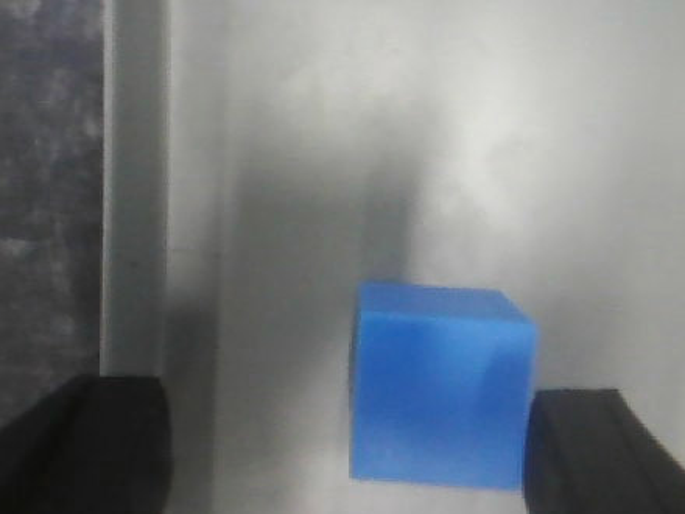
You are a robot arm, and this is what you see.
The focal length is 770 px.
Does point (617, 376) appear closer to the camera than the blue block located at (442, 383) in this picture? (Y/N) N.
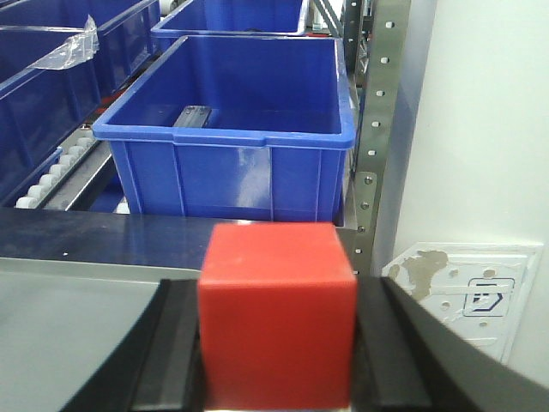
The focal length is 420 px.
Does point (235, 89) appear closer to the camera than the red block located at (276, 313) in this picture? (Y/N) N.
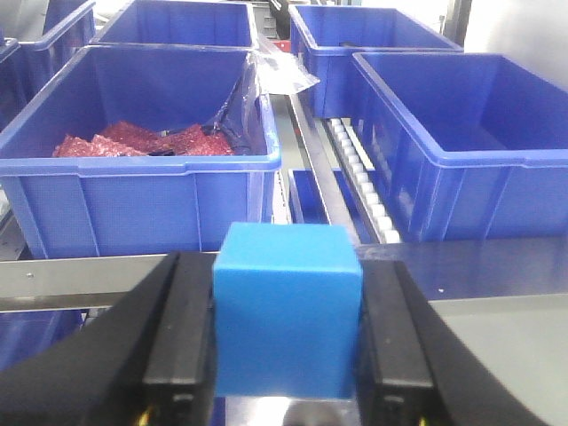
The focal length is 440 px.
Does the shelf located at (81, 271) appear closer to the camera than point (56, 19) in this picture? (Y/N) Y.
